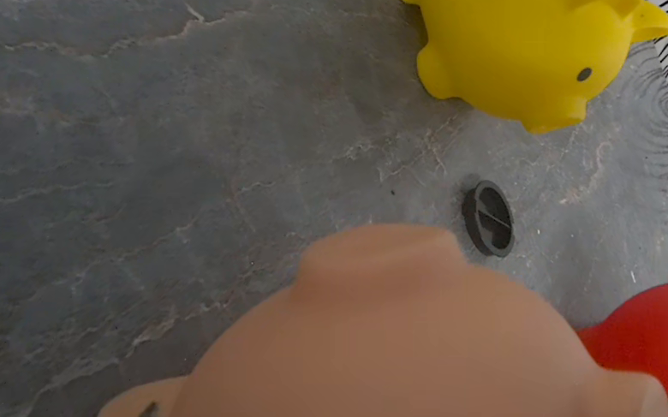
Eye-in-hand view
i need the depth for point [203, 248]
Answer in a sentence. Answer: Along the camera's viewing axis, point [203, 248] is 18.6 centimetres out.
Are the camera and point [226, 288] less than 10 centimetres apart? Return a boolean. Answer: false
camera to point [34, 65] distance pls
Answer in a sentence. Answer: The picture puts point [34, 65] at a depth of 16.4 centimetres.
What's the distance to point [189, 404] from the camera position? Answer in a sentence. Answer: The distance from the camera to point [189, 404] comes out to 11.6 centimetres.
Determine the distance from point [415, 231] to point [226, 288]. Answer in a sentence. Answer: The distance separating point [415, 231] and point [226, 288] is roughly 8.1 centimetres.
